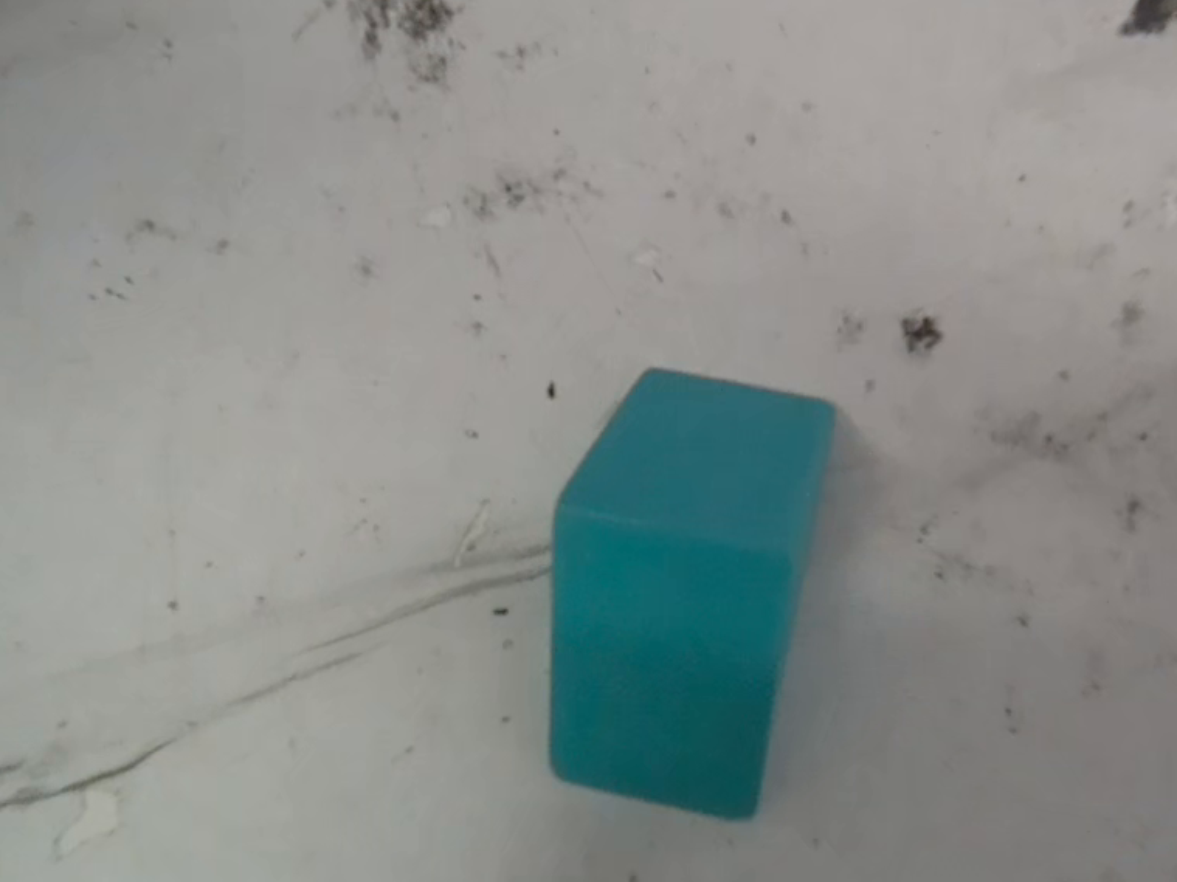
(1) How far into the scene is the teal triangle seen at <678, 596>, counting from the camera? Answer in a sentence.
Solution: The z-distance from the camera to the teal triangle seen at <678, 596> is 5.0 inches.
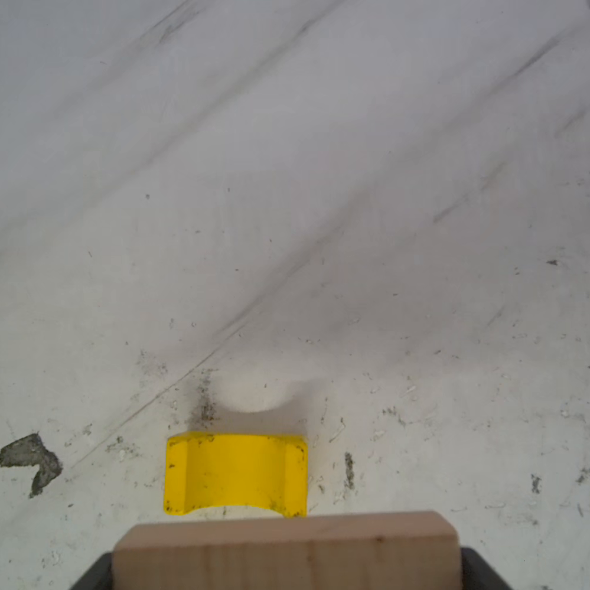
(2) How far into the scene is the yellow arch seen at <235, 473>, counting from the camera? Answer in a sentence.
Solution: The z-distance from the camera to the yellow arch seen at <235, 473> is 6.9 inches.
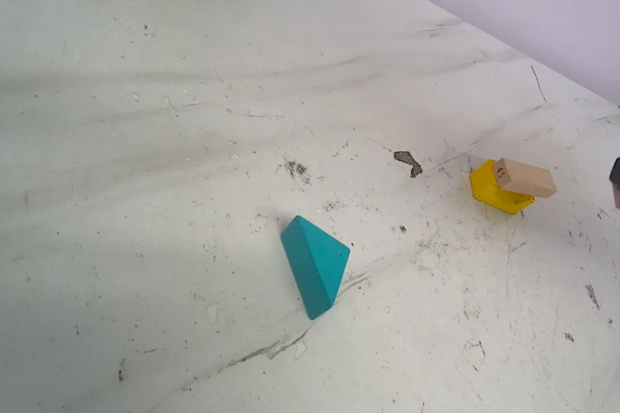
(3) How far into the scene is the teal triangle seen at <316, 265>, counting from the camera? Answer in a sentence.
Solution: The z-distance from the camera to the teal triangle seen at <316, 265> is 10.0 inches.
